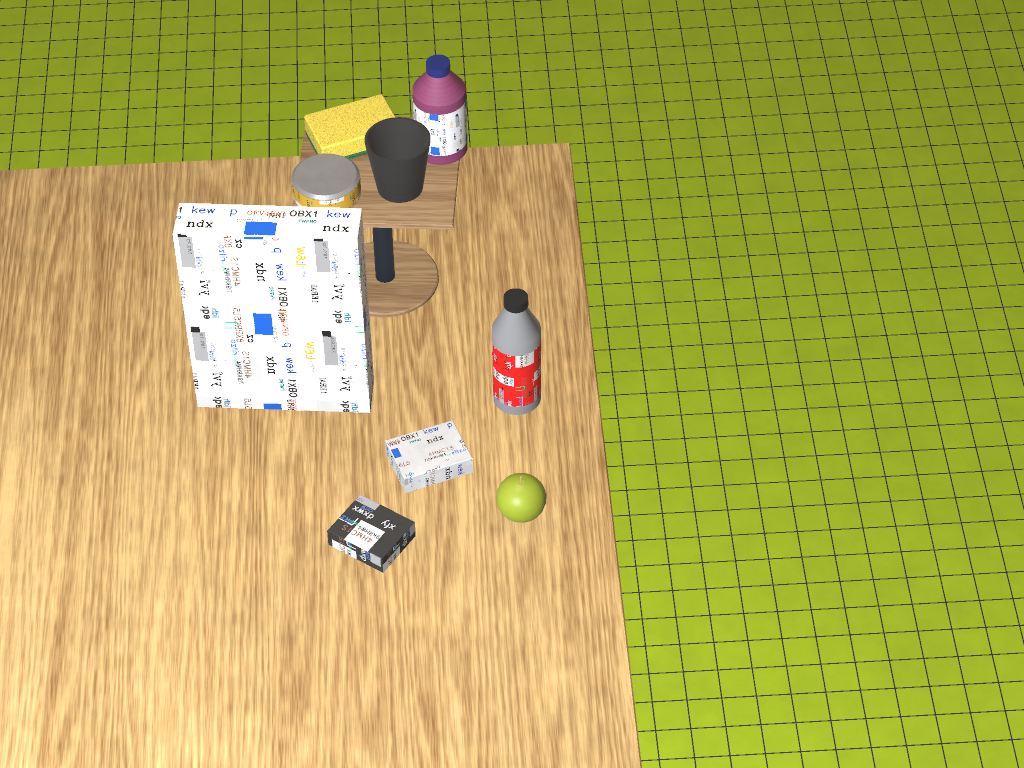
The difference in camera distance, the point at column 579, row 152 minus the cup at column 398, row 157, is 1.3 m.
The difference in camera distance, the point at column 485, row 13 minus the point at column 365, row 386, is 1.6 m.
The difference in camera distance, the point at column 812, row 41 minus the point at column 69, row 201, is 1.2 m.
The range from the camera to the box at column 429, row 456 is 3.2 m.
As far as I can tell, the bottle at column 442, row 110 is 3.2 m from the camera.
The depth of the point at column 202, row 341 is 3.2 m.
From the box at column 429, row 456 to the bottle at column 442, row 110 it is 0.4 m.
